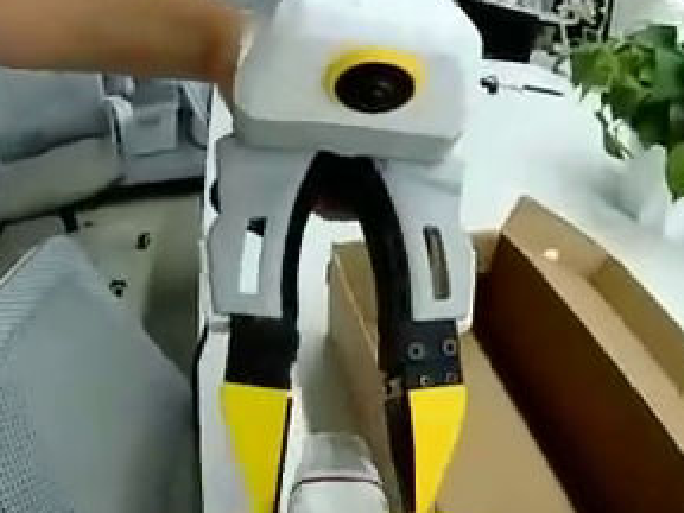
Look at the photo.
Where along the depth axis is point (176, 55), counting from the camera? [meters] From the viewpoint of this photo, point (176, 55) is 0.240 m away.
Give the depth of point (495, 466) relative to the camera. [meters] The range from the camera to point (495, 466) is 0.316 m.
Can you tell if point (172, 195) is closer to the camera than point (293, 200)? Write 1 for yes and 0 for no. 0
Estimate the distance between the camera and point (86, 502). [meters] The distance between the lens and point (86, 502) is 0.233 m.
which is nearer, point (252, 117) or point (528, 22) Depth-wise, of point (252, 117) and point (528, 22), the nearer is point (252, 117).
